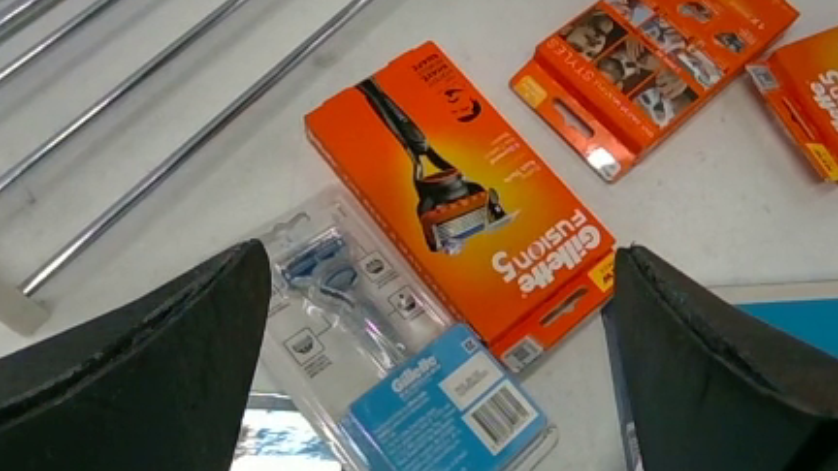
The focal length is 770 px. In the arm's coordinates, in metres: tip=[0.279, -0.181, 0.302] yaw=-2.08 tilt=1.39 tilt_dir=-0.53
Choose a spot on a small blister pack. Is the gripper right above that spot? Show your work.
Small blister pack: at (427, 423)
Spot straight below the gripper: (400, 450)
Gap right in the picture ≈ 0.013 m
Gap up in the picture ≈ 0.014 m
Picture right, in the arm's axes = (cos(yaw), sin(yaw)) = (cos(-2.08), sin(-2.08)) = (-0.487, -0.873)
Picture up, in the arm's axes = (-sin(yaw), cos(yaw)) = (0.873, -0.487)
Move = gap right · picture right + gap up · picture up = 0.013 · (-0.487, -0.873) + 0.014 · (0.873, -0.487) = (0.006, -0.018) m
Goal = tip + move = (0.279, -0.181) + (0.006, -0.018) = (0.285, -0.199) m
Distance to move = √(0.006² + (-0.018)²) = 0.019 m
Lined up (within 0.02 m)? 0.019 < 0.02, so yes
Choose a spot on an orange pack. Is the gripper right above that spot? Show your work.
Orange pack: at (493, 229)
Spot straight below the gripper: (400, 450)
Gap right in the picture ≈ 0.046 m
Gap up in the picture ≈ 0.124 m
Picture right, in the arm's axes = (cos(yaw), sin(yaw)) = (cos(-2.08), sin(-2.08)) = (-0.487, -0.873)
Picture up, in the arm's axes = (-sin(yaw), cos(yaw)) = (0.873, -0.487)
Move = gap right · picture right + gap up · picture up = 0.046 · (-0.487, -0.873) + 0.124 · (0.873, -0.487) = (0.086, -0.101) m
Goal = tip + move = (0.279, -0.181) + (0.086, -0.101) = (0.365, -0.282) m
Distance to move = √(0.086² + (-0.101)²) = 0.133 m
Lined up (within 0.02 m)? 0.133 ≥ 0.02, so no
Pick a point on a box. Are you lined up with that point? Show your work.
Box: at (643, 59)
Spot straight below the gripper: (400, 450)
Gap right in the picture ≈ 0.144 m
Gap up in the picture ≈ 0.251 m
Picture right, in the arm's axes = (cos(yaw), sin(yaw)) = (cos(-2.08), sin(-2.08)) = (-0.487, -0.873)
Picture up, in the arm's axes = (-sin(yaw), cos(yaw)) = (0.873, -0.487)
Move = gap right · picture right + gap up · picture up = 0.144 · (-0.487, -0.873) + 0.251 · (0.873, -0.487) = (0.149, -0.248) m
Goal = tip + move = (0.279, -0.181) + (0.149, -0.248) = (0.428, -0.429) m
Distance to move = √(0.149² + (-0.248)²) = 0.289 m
Lined up (within 0.02 m)? 0.289 ≥ 0.02, so no
